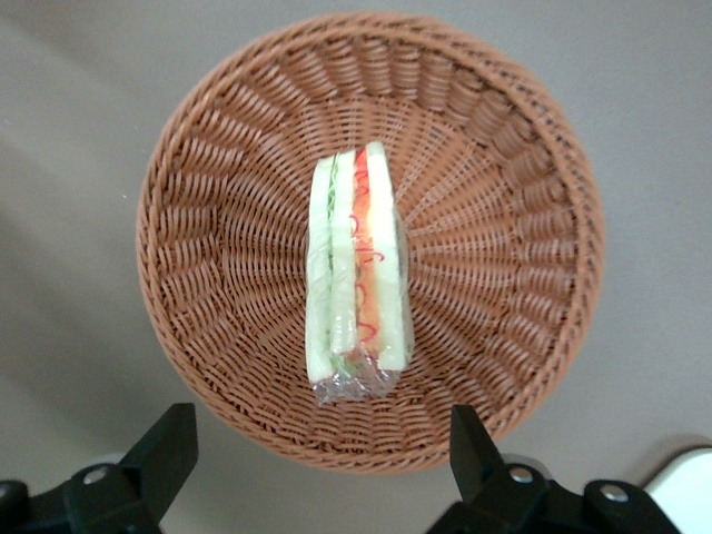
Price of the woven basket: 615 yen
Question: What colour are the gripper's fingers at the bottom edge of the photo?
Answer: Black

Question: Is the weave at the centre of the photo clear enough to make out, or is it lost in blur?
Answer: The weave is clear enough to make out.

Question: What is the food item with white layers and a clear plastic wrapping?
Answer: It is a wrapped sandwich.

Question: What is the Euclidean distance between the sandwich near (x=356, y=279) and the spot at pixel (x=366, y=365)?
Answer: 1.7in

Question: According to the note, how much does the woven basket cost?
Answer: 615 yen

